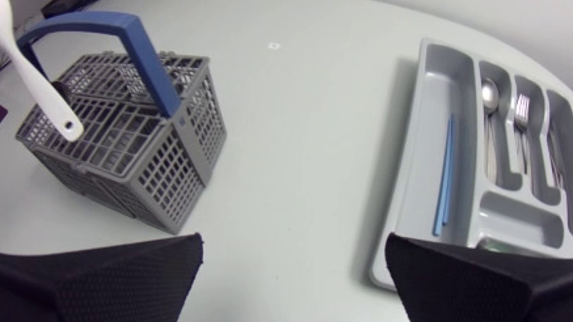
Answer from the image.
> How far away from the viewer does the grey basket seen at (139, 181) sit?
8.5 inches
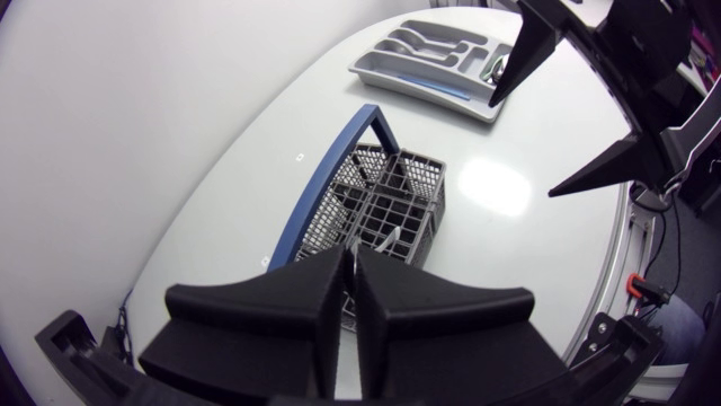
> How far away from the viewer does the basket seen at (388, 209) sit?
11.2 inches
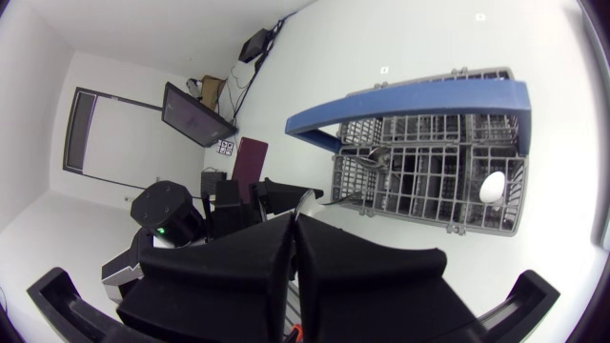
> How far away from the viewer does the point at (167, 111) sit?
40.9 inches
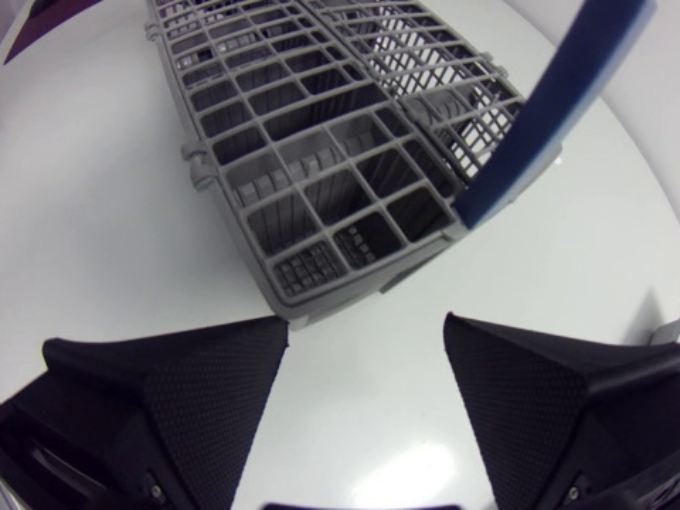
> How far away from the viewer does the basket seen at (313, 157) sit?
4.3 inches
